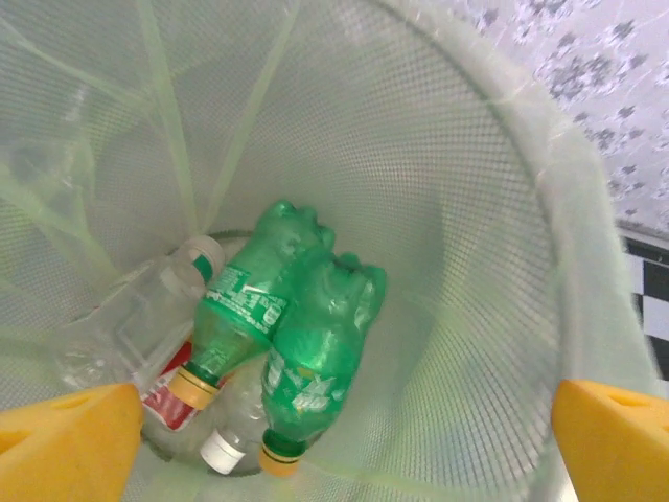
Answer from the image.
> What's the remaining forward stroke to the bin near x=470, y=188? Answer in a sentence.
Counting only the direction the gripper points, the bin near x=470, y=188 is ahead of the jaw tips by 3.9in.
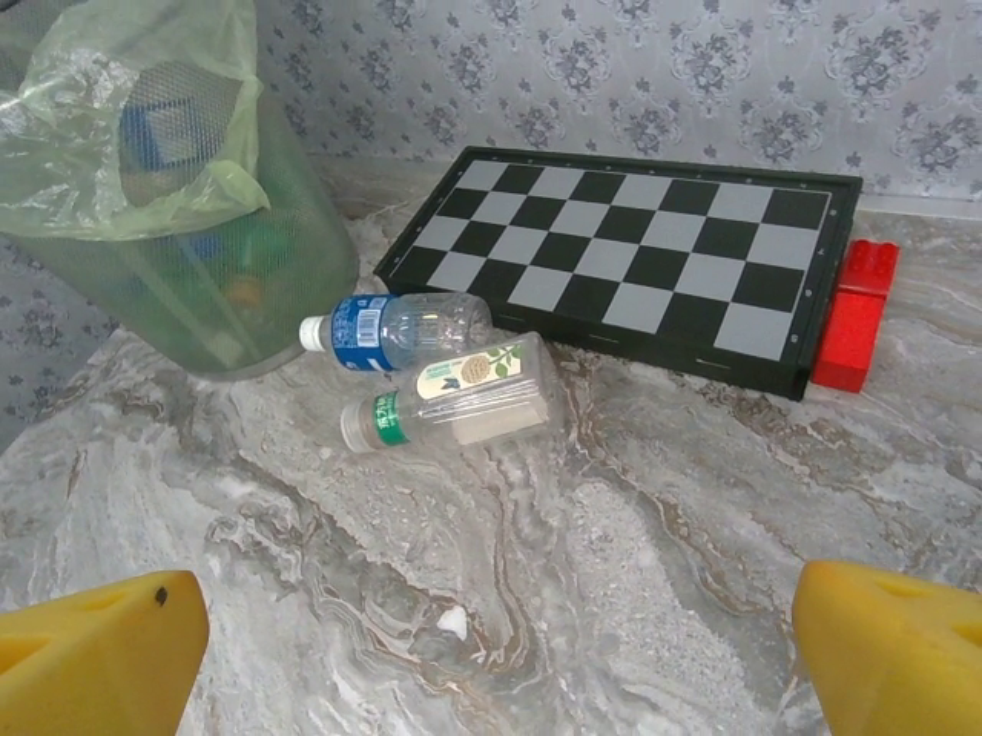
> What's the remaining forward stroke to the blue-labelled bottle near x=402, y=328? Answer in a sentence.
Counting only the direction the gripper points, the blue-labelled bottle near x=402, y=328 is ahead of the jaw tips by 14.2in.
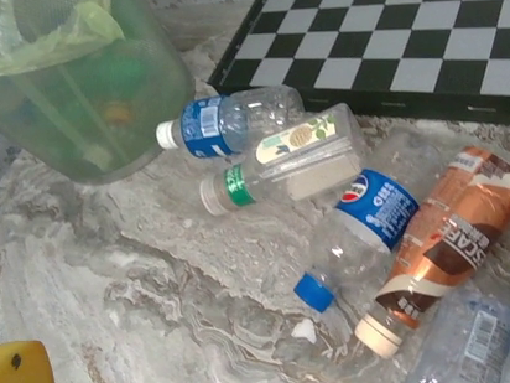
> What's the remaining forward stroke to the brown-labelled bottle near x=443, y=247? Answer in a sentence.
Counting only the direction the gripper points, the brown-labelled bottle near x=443, y=247 is ahead of the jaw tips by 8.3in.
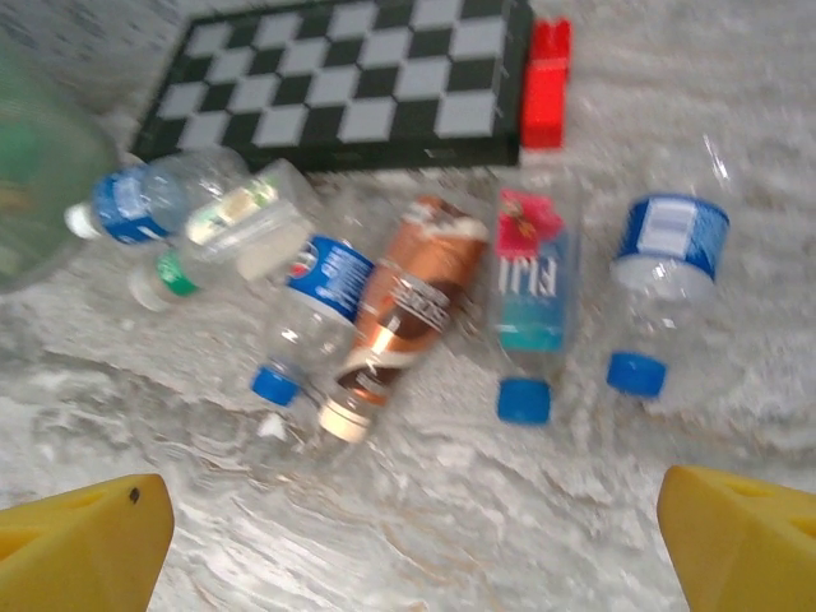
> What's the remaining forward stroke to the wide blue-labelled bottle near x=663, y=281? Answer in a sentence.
Counting only the direction the gripper points, the wide blue-labelled bottle near x=663, y=281 is ahead of the jaw tips by 7.1in.
